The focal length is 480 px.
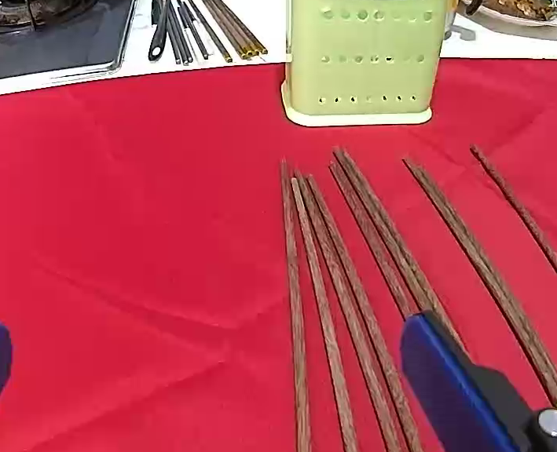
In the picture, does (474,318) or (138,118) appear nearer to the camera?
(474,318)

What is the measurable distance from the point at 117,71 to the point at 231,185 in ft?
0.792

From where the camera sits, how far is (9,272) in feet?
1.001

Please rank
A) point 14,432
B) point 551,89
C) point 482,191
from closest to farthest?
point 14,432 → point 482,191 → point 551,89

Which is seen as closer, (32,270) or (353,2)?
(32,270)

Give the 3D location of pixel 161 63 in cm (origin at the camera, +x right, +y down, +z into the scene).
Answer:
(-13.0, -18.5, 51.5)

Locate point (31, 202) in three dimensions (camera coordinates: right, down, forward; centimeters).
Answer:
(-19.8, -1.7, 35.4)

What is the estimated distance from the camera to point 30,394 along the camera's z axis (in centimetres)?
24.7

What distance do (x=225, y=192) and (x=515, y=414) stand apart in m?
0.310

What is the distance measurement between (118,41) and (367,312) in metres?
0.445

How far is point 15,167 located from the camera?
0.382 metres

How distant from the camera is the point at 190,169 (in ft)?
1.264

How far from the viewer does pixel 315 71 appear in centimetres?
39.2

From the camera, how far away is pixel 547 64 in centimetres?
54.2

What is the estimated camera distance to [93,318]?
11.30 inches

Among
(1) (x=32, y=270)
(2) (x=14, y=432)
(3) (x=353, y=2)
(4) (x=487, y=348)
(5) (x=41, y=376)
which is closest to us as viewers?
(2) (x=14, y=432)

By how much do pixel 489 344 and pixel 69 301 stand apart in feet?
0.894

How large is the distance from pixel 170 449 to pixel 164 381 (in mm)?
41

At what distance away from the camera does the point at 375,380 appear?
0.265 metres

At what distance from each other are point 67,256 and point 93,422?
129 mm

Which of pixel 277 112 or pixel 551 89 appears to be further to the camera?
pixel 551 89

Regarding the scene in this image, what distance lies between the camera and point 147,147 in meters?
0.404

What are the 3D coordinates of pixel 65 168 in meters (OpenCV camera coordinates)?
(-0.180, -0.048, 0.382)
